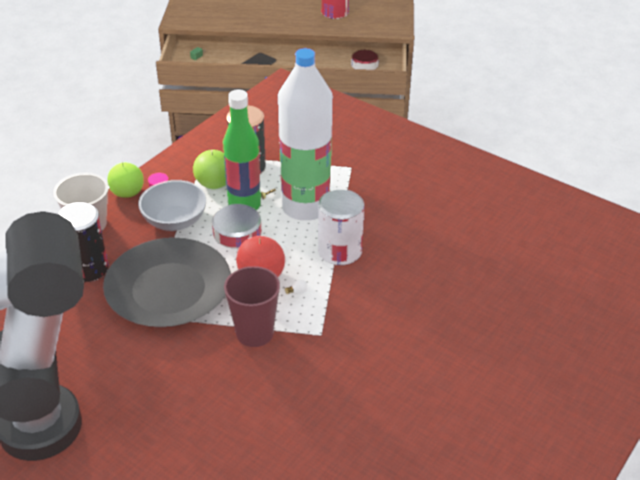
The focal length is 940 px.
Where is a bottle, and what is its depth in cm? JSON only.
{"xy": [305, 139], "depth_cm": 154.9}
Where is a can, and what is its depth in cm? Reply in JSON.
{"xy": [236, 225], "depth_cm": 160.3}
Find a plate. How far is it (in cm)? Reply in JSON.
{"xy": [166, 282], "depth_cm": 154.4}
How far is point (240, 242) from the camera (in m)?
1.598
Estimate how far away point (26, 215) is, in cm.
114.0
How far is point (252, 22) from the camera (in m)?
2.982
